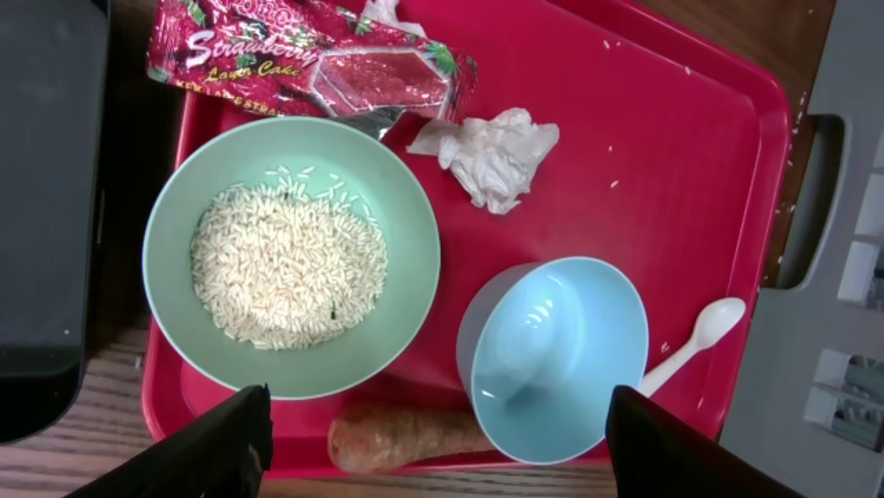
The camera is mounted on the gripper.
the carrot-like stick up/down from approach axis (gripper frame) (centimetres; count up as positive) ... -10.9
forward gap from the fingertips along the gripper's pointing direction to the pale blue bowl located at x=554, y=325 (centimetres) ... 17.2
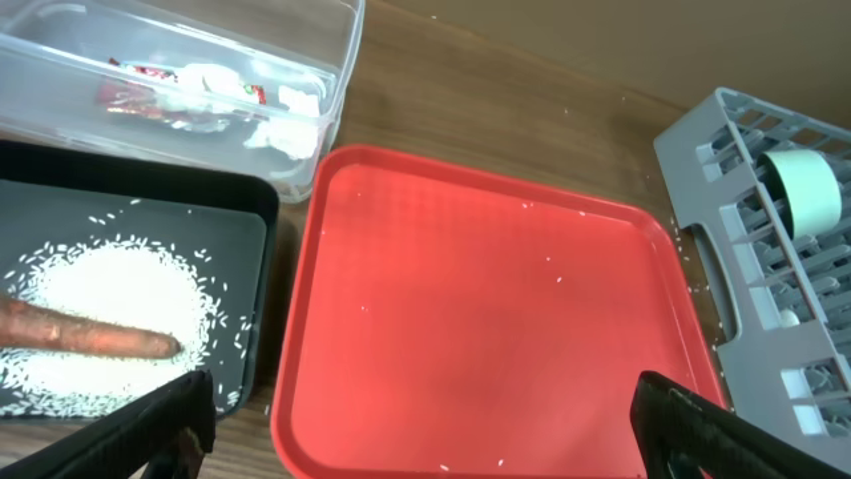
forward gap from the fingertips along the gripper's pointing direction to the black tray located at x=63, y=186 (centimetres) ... 24.3
